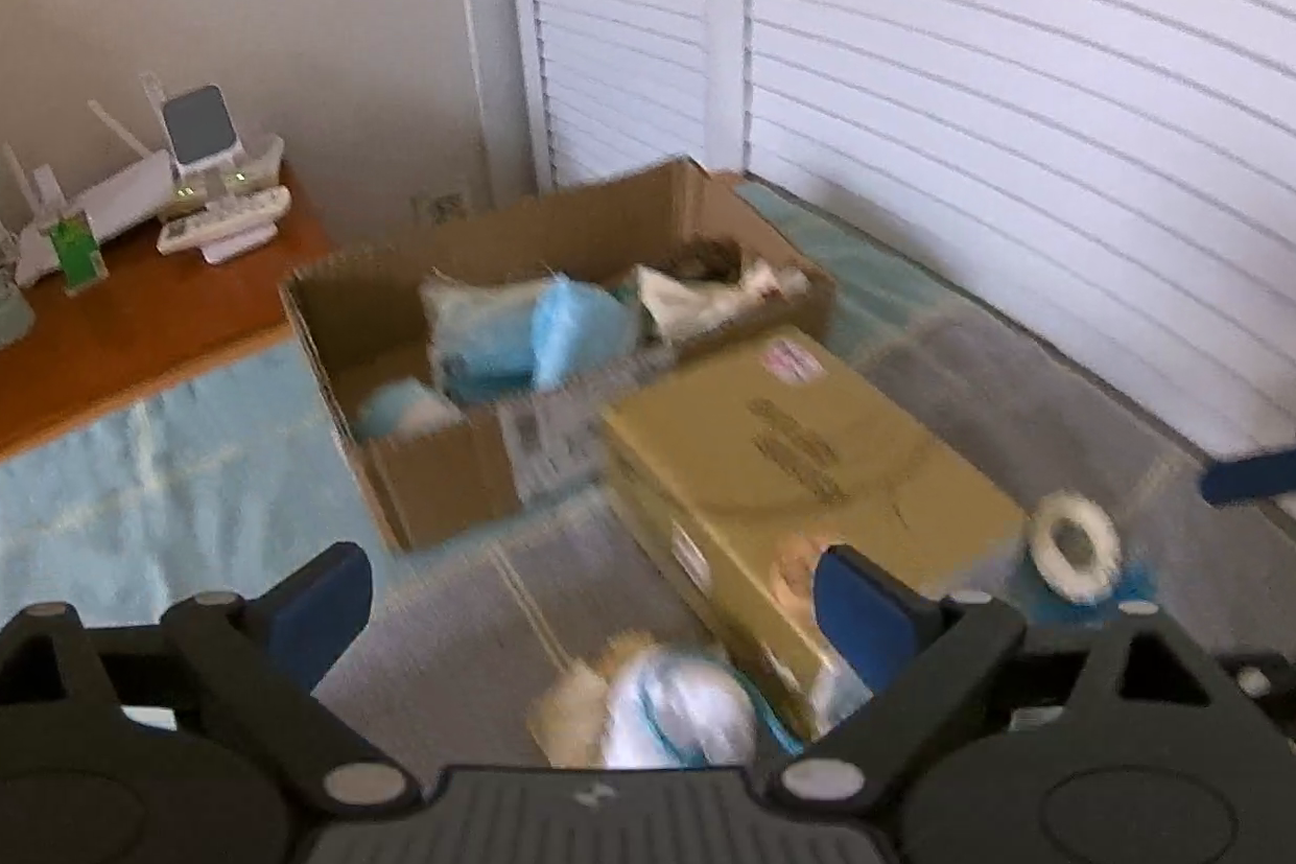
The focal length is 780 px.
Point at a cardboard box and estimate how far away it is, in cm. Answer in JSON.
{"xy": [750, 462], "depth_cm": 25.9}
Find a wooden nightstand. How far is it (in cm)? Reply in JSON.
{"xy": [164, 321], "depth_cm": 58.3}
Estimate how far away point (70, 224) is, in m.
0.607
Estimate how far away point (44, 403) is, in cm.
50.8
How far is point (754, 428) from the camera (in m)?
0.271
